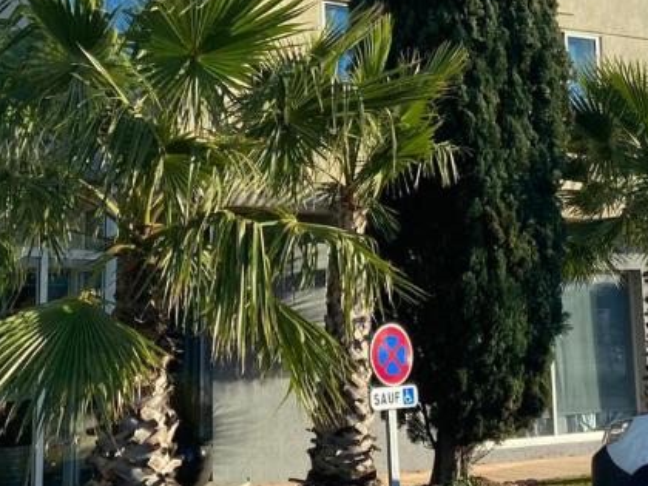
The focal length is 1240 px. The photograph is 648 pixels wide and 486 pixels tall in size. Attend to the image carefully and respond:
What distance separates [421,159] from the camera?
33.6 feet

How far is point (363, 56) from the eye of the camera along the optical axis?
10487 mm

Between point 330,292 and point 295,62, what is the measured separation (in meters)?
2.90

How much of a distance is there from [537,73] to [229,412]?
5.18m

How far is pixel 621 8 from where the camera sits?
17725mm

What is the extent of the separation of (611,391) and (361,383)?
858 cm

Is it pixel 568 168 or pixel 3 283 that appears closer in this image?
pixel 3 283

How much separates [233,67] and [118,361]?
1.94 m

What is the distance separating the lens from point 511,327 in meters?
11.9

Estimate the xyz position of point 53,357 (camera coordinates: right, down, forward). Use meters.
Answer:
(-1.51, 0.63, 7.17)

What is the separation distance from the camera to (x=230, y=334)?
769 cm

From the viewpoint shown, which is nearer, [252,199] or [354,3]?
[252,199]

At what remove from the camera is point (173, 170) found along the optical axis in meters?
7.82

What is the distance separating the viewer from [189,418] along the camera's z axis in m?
14.1

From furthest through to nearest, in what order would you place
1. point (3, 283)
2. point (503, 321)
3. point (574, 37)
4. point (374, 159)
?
point (574, 37), point (503, 321), point (374, 159), point (3, 283)

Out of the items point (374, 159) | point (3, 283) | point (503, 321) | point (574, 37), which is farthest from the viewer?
point (574, 37)

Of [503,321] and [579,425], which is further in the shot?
[579,425]

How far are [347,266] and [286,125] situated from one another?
1.04m

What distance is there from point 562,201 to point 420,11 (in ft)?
8.69

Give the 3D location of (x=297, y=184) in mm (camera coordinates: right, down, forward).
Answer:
(-181, -403, 8498)

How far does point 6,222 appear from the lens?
802cm

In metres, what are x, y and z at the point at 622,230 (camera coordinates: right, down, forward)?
(3.18, -0.13, 13.15)

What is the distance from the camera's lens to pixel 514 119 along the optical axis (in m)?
12.0
